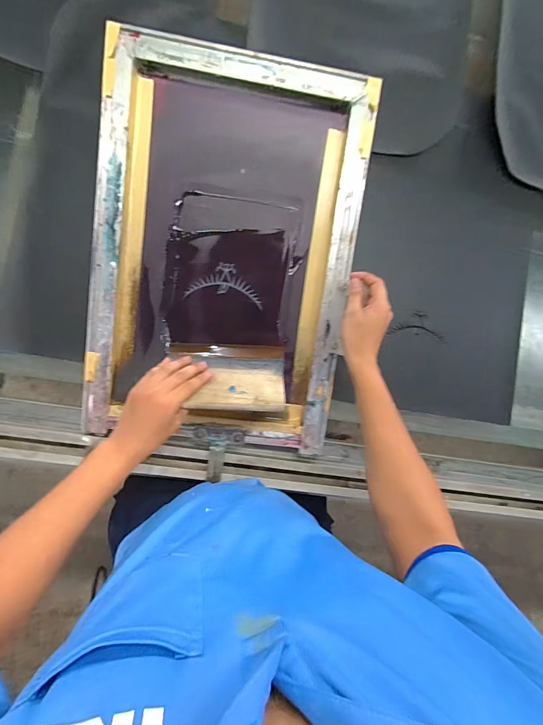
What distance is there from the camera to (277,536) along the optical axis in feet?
1.177

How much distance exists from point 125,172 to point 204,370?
313 millimetres

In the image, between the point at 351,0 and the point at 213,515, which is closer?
the point at 213,515

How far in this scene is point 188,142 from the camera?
0.527 m

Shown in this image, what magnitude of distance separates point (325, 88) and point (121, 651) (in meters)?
0.669

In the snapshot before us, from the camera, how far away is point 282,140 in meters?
0.540

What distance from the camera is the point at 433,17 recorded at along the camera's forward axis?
0.647 meters

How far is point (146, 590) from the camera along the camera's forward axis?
25.0 cm

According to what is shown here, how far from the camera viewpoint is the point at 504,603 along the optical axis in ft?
0.970

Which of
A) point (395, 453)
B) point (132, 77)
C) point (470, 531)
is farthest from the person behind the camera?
point (470, 531)

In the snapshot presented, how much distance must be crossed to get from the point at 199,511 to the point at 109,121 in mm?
540

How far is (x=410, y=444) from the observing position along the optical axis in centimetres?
44.4

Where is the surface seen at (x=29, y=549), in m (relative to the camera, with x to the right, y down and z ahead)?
(-0.253, 0.195, 0.366)

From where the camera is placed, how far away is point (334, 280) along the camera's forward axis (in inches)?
22.10

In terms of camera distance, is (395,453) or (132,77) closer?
(395,453)

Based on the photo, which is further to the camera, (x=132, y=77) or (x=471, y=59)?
(x=471, y=59)

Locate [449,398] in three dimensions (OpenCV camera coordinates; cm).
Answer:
(35.3, 7.1, 69.1)

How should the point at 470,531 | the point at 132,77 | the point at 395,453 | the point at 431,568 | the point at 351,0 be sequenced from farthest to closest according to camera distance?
the point at 470,531 → the point at 351,0 → the point at 132,77 → the point at 395,453 → the point at 431,568

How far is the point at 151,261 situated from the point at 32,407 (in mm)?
318

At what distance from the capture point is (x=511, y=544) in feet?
4.750

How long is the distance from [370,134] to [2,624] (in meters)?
0.730

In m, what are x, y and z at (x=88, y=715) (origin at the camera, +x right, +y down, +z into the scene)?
(-0.093, 0.178, 0.177)

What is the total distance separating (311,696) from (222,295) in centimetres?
49.8
